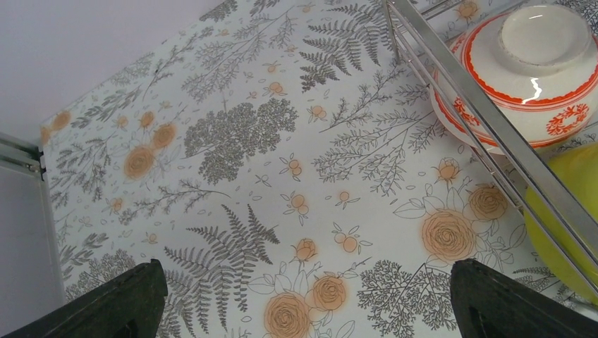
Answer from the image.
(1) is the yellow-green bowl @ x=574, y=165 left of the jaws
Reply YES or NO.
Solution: NO
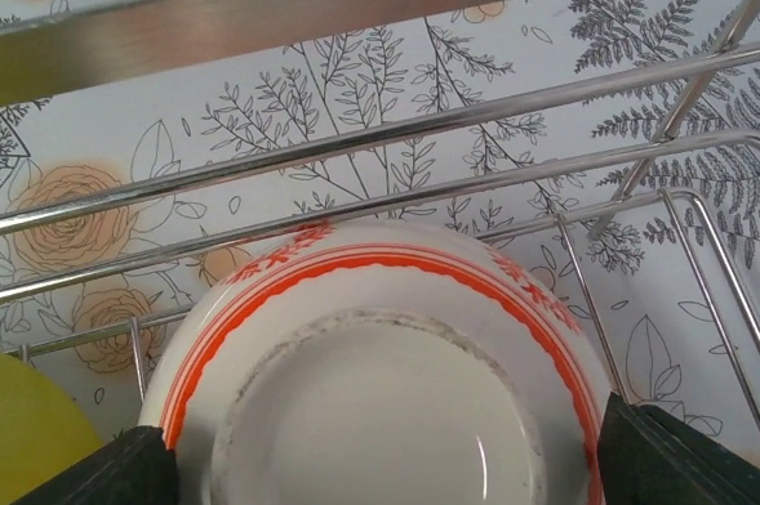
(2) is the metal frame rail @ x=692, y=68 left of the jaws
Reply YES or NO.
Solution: NO
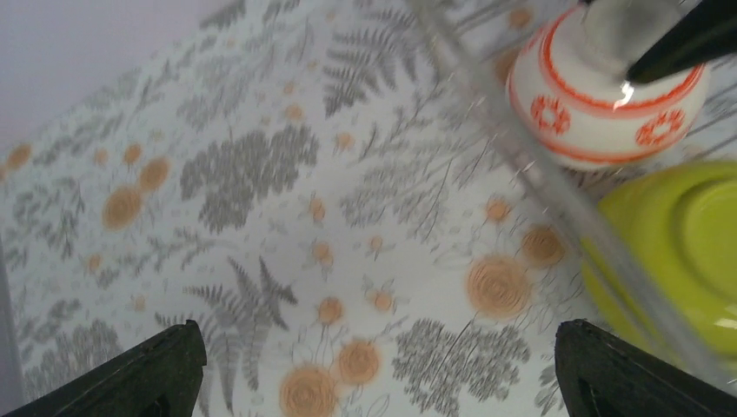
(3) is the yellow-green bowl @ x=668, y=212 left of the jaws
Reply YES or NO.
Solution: NO
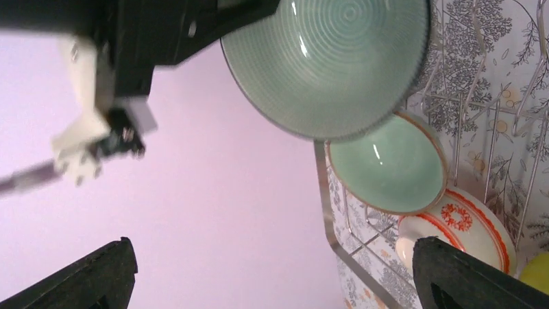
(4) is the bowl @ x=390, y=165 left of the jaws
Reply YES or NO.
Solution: NO
